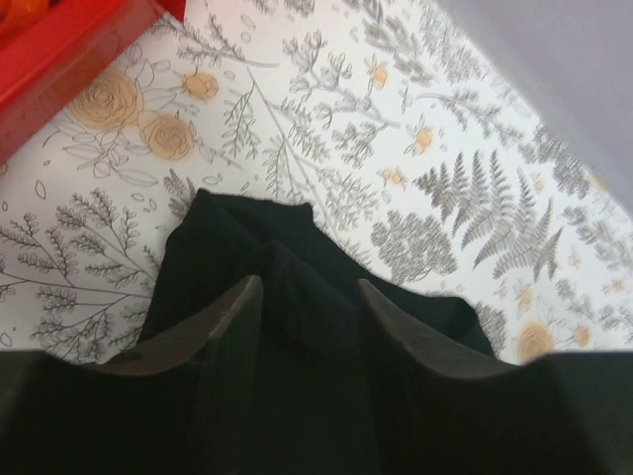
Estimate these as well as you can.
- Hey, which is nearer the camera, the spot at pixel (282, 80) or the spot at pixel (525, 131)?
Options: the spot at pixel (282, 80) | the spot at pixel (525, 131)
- the spot at pixel (282, 80)
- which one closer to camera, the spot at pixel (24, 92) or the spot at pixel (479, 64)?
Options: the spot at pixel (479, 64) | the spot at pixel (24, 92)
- the spot at pixel (24, 92)
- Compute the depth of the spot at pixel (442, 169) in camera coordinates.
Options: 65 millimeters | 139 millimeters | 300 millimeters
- 300 millimeters
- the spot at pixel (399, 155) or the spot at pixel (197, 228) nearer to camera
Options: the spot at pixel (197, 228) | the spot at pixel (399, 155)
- the spot at pixel (197, 228)
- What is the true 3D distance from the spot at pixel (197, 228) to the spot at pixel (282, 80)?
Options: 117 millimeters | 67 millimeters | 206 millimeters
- 117 millimeters
